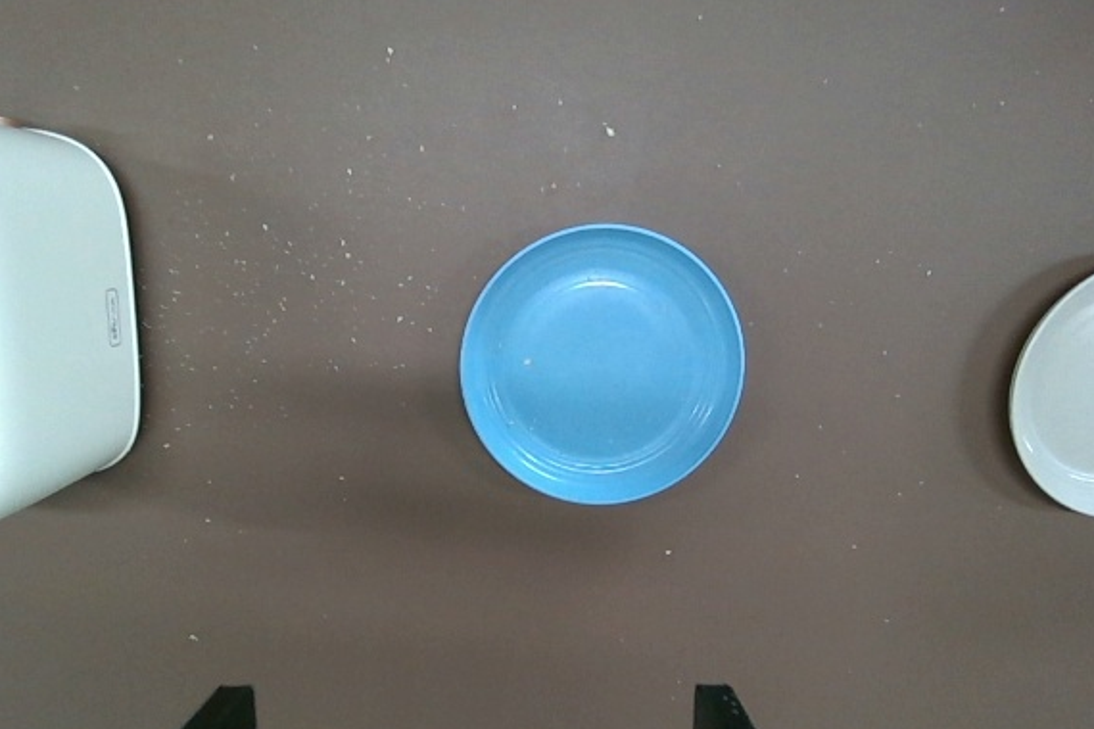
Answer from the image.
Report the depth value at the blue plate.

53.5 cm

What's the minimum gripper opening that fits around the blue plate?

19.8 cm

